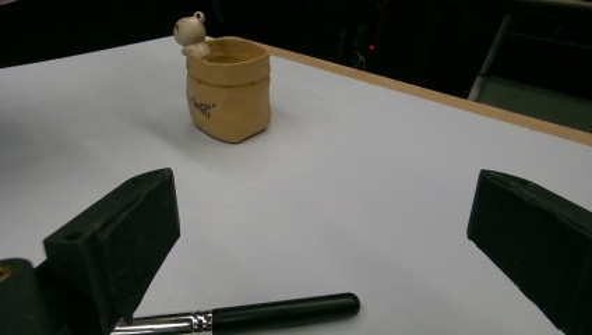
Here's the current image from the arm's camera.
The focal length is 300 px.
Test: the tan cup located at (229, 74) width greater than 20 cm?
Nope.
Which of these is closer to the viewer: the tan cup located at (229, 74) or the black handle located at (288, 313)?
The black handle.
